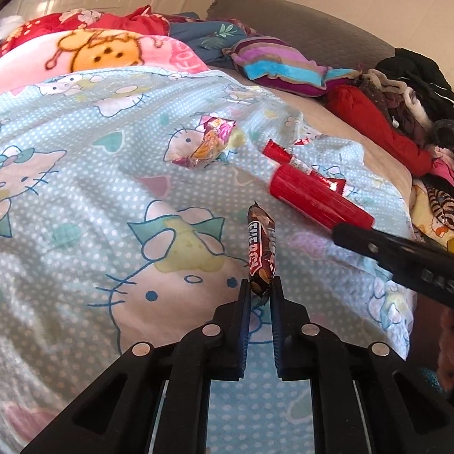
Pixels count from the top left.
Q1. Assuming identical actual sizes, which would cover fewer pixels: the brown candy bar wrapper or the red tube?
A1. the red tube

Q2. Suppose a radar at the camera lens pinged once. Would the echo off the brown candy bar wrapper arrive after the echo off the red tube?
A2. no

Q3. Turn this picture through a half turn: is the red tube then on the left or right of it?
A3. left

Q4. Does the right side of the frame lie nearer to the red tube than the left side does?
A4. yes

